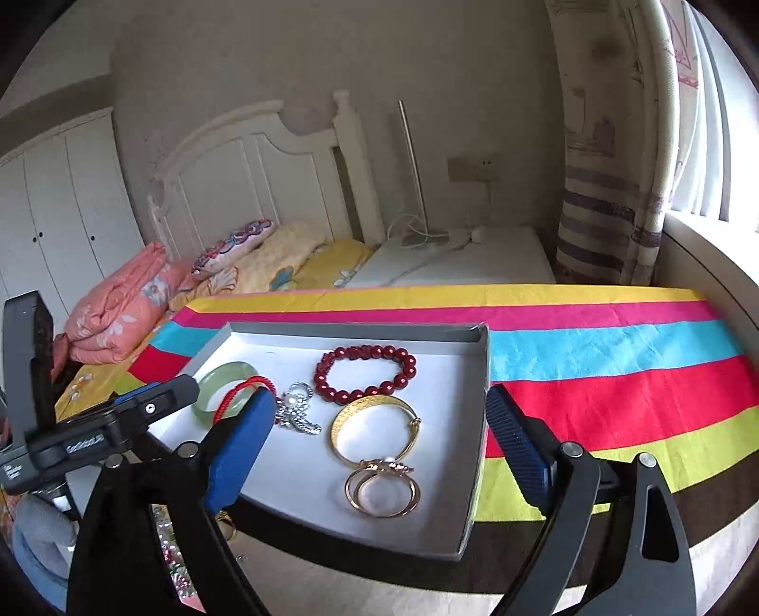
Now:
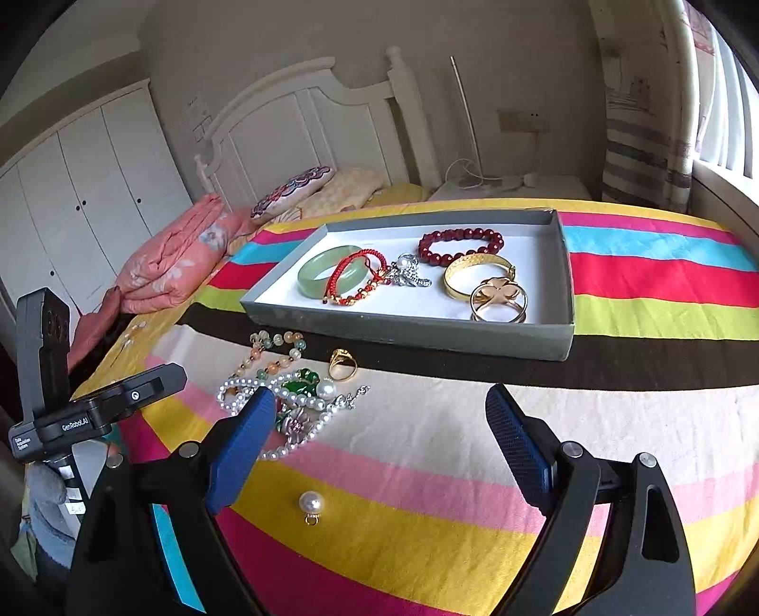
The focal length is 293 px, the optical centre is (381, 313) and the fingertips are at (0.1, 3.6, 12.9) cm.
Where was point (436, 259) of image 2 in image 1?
[330, 395]
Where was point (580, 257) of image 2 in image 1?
[514, 388]
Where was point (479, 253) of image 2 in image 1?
[380, 393]
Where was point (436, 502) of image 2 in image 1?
out of view
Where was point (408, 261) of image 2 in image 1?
[298, 397]
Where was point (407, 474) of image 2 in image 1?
out of view
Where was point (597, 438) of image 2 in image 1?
out of view
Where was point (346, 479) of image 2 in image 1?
out of view
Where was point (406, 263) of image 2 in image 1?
[295, 400]
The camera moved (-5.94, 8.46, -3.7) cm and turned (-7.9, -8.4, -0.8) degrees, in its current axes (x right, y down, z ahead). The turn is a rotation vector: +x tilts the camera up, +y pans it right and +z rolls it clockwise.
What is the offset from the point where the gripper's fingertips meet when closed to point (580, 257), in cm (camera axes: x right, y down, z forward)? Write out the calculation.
In image 1: (514, 388)
Lens distortion: too large to triangulate
Estimated depth ≈ 22.6 cm
Right of the camera ≈ 18.7 cm
Down from the camera ≈ -5.3 cm
Offset = (right, down, depth) − fingertips = (18.7, -5.3, 22.6) − (0.1, 3.6, 12.9) = (18.6, -8.9, 9.7) cm
If I closed now, would that point be between the fingertips? no
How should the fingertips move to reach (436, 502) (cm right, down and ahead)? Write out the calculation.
In image 1: out of view, so can't triangulate
Estimated depth ≈ 12.0 cm
Right of the camera ≈ 2.7 cm
Down from the camera ≈ 9.3 cm
Offset = (right, down, depth) − fingertips = (2.7, 9.3, 12.0) − (0.1, 3.6, 12.9) = (2.6, 5.7, -0.9) cm
If I closed now, would that point be between the fingertips? no
